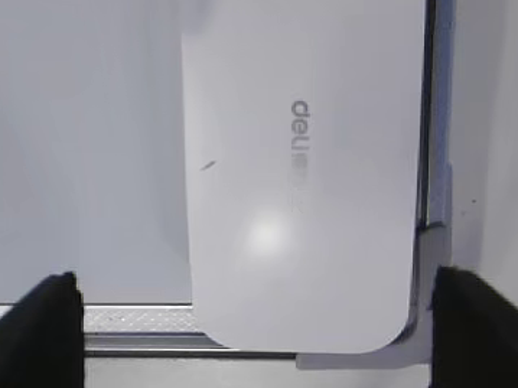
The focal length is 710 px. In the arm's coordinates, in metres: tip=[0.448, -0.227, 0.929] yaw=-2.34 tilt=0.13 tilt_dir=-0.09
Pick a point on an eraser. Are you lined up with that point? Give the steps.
Eraser: pixel (303, 108)
Going straight down, the gripper lands at: (269, 179)
Gap right in the picture ≈ 0.008 m
Gap up in the picture ≈ 0.019 m
Picture right, in the arm's axes = (cos(yaw), sin(yaw)) = (cos(-2.34), sin(-2.34)) = (-0.696, -0.718)
Picture up, in the arm's axes = (-sin(yaw), cos(yaw)) = (0.718, -0.696)
Move = gap right * picture right + gap up * picture up = 0.008 * (-0.696, -0.718) + 0.019 * (0.718, -0.696) = (0.008, -0.019) m
New position = tip + move = (0.448, -0.227) + (0.008, -0.019) = (0.456, -0.246) m
Length of the move = sqrt(0.008^2 + (-0.019)^2) = 0.021 m
Lined up (within 0.02 m)? 0.021 >= 0.02, so no
